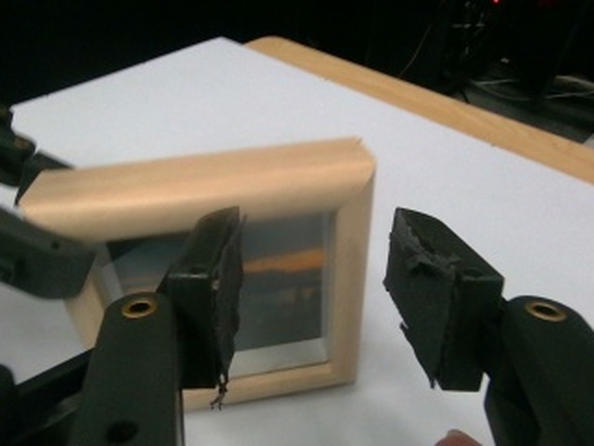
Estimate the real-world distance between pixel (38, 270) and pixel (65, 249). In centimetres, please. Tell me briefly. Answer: The segment joining pixel (38, 270) and pixel (65, 249) has a length of 1.2 cm.
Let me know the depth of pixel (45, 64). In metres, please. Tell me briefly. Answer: The camera is separated from pixel (45, 64) by 0.727 m.
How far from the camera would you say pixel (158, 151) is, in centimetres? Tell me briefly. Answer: Measured from the camera, pixel (158, 151) is 36.2 cm away.
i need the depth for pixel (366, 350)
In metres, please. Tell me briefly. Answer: The distance between the lens and pixel (366, 350) is 0.224 m.
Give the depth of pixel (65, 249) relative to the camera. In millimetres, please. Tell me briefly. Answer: The distance between the lens and pixel (65, 249) is 122 mm.
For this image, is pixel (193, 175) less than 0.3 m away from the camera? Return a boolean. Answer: True
